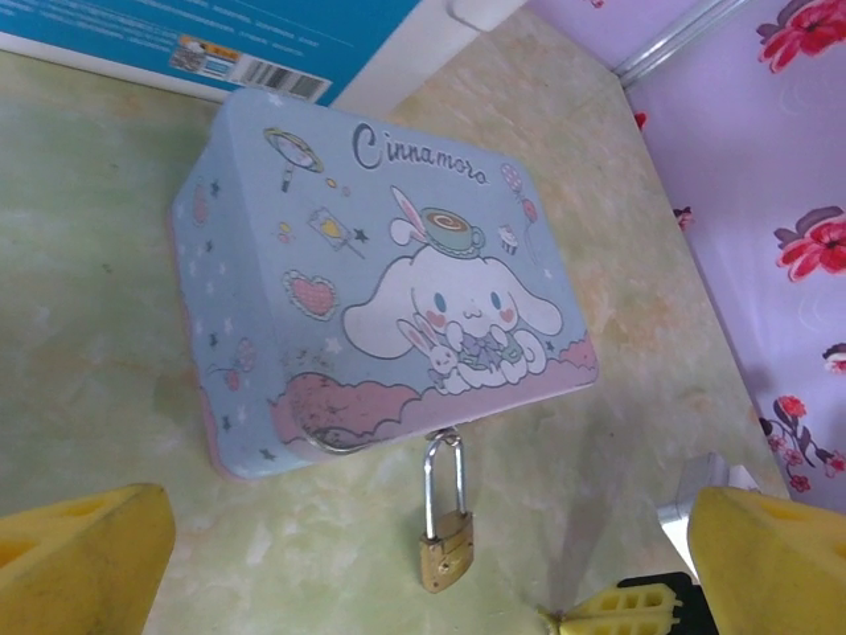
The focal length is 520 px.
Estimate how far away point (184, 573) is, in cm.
17.7
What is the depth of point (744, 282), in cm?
69.4
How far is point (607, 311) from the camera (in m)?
0.46
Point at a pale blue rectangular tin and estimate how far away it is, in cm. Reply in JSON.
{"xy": [382, 265], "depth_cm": 18.9}
